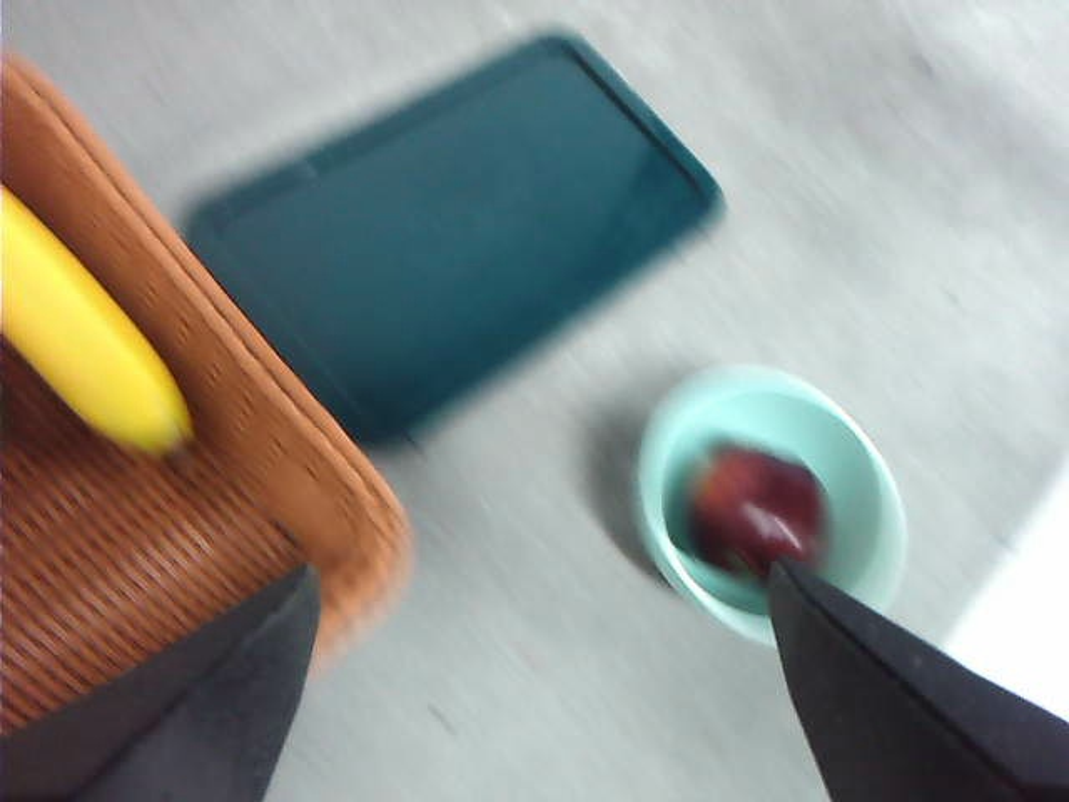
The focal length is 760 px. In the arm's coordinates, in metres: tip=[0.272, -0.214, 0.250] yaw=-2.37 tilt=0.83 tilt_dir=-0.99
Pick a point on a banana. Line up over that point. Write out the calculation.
Banana: pixel (64, 324)
Going straight down, the gripper lands at: (446, 699)
Error right in the image ≈ -0.156 m
Error up in the image ≈ 0.128 m
Image right, in the arm's axes = (cos(yaw), sin(yaw)) = (cos(-2.37), sin(-2.37)) = (-0.717, -0.697)
Image up, in the arm's axes = (-sin(yaw), cos(yaw)) = (0.697, -0.717)
Move = error right × image right + error up × image up = -0.156 × (-0.717, -0.697) + 0.128 × (0.697, -0.717) = (0.201, 0.017) m
New position = tip + move = (0.272, -0.214) + (0.201, 0.017) = (0.473, -0.197) m
Length of the move = √(0.201² + 0.017²) = 0.202 m
Already lined up (within 0.02 m)? 0.202 ≥ 0.02, so no
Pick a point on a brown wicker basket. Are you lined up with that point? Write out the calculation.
Brown wicker basket: pixel (127, 547)
Going straight down, the gripper lands at: (446, 699)
Error right in the image ≈ -0.132 m
Error up in the image ≈ 0.055 m
Image right, in the arm's axes = (cos(yaw), sin(yaw)) = (cos(-2.37), sin(-2.37)) = (-0.717, -0.697)
Image up, in the arm's axes = (-sin(yaw), cos(yaw)) = (0.697, -0.717)
Move = error right × image right + error up × image up = -0.132 × (-0.717, -0.697) + 0.055 × (0.697, -0.717) = (0.133, 0.053) m
New position = tip + move = (0.272, -0.214) + (0.133, 0.053) = (0.405, -0.161) m
Length of the move = √(0.133² + 0.053²) = 0.143 m
Lined up (within 0.02 m)? 0.143 ≥ 0.02, so no
